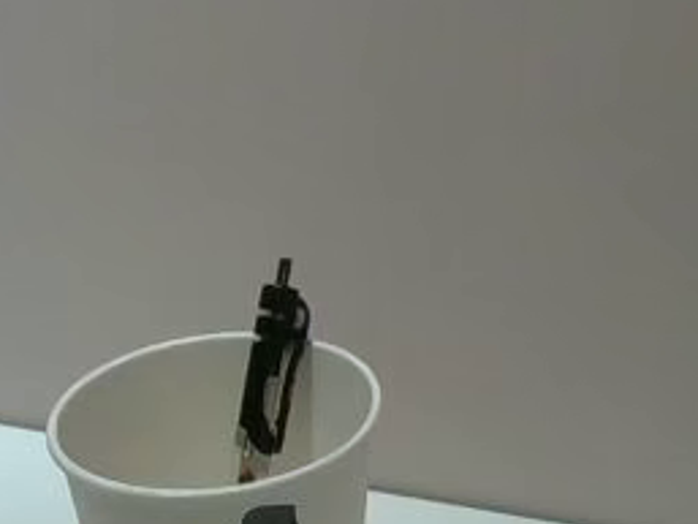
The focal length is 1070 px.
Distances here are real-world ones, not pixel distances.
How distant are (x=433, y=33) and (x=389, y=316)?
115mm

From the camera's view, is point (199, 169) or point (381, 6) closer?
point (381, 6)

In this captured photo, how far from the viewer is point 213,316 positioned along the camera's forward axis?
459 mm

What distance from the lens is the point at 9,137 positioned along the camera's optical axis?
1.524 feet

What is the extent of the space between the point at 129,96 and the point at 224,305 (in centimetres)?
9.3

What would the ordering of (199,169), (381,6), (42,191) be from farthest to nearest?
1. (42,191)
2. (199,169)
3. (381,6)

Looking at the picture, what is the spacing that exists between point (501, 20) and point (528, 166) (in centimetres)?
5.3

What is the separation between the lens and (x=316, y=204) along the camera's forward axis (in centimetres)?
41.8

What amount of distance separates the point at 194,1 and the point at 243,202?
0.08m

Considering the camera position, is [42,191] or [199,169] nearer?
[199,169]

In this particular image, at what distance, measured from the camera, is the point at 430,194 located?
15.64 inches

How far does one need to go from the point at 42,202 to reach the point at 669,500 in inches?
11.24

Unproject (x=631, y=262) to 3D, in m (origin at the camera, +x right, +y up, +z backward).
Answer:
(0.101, 0.000, -0.375)

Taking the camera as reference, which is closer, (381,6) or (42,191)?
(381,6)

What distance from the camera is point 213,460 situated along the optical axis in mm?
341

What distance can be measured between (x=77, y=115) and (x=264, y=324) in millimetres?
164

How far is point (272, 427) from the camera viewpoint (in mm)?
330

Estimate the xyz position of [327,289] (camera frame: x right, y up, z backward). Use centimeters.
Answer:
(-0.7, -1.0, -43.2)

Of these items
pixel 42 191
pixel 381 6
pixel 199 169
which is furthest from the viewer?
pixel 42 191

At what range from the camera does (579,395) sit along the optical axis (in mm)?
404

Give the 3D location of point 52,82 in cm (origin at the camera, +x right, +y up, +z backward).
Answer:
(-11.7, 7.2, -44.5)

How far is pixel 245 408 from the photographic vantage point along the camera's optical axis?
328mm

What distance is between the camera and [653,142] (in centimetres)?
35.5
